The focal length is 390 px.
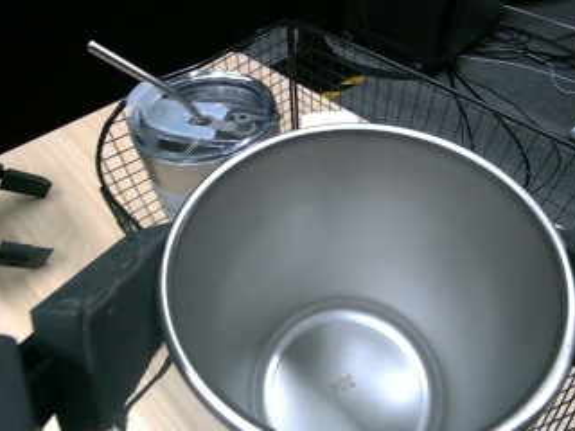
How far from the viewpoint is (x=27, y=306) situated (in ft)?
1.177

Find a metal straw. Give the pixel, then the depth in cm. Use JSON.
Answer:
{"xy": [142, 76], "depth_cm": 21.2}

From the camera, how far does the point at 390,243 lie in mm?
116

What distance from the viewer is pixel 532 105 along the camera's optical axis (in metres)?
1.527

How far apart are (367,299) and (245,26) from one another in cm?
121.1

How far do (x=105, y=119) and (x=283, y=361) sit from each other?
0.503 meters

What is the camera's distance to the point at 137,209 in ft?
1.397

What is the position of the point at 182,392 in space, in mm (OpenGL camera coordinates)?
(-79, -134, -302)

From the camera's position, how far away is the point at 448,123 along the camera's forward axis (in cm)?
146.8

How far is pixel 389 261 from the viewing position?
0.390 ft

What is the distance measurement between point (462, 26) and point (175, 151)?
1.626m

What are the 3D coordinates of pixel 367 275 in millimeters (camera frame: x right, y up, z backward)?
(26, -19, -123)

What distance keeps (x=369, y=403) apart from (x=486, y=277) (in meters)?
0.047

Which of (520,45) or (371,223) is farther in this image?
(520,45)

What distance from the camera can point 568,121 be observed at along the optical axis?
1452 mm

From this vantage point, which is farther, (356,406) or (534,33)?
(534,33)

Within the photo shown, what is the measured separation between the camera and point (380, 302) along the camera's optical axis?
12.4 centimetres

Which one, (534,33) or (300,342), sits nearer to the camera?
(300,342)
